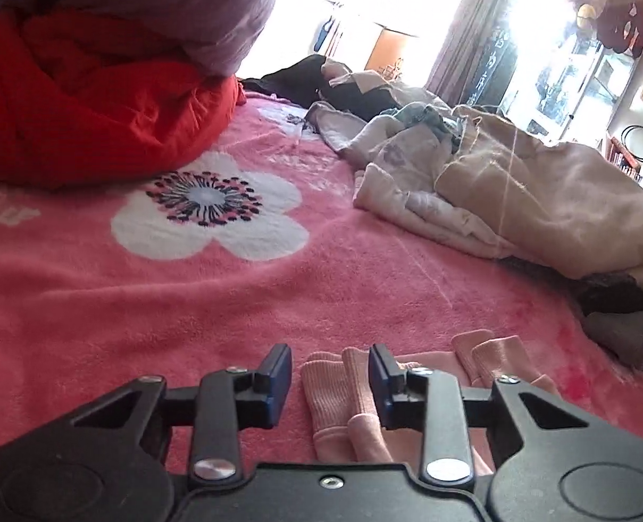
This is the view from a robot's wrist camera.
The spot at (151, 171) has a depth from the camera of 34.0 cm.
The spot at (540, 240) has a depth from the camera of 44.3 cm.
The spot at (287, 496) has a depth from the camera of 5.5 cm.
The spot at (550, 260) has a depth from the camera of 45.3 cm.
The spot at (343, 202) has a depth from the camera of 46.7 cm.
